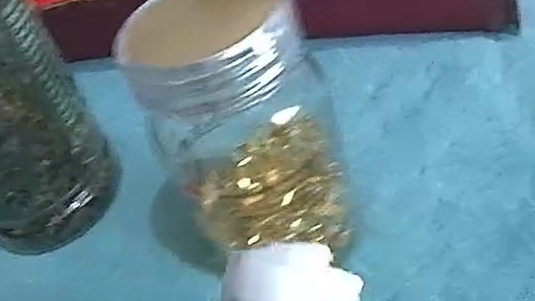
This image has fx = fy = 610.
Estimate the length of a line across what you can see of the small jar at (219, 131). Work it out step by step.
Actual span ~ 4.3 cm
Edge pixels: (159, 154), (328, 91)
Apparent span = sqrt((328 - 159)**2 + (154 - 91)**2) = 180 px
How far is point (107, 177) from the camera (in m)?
0.21
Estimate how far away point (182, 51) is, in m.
0.12
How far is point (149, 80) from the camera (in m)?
0.12
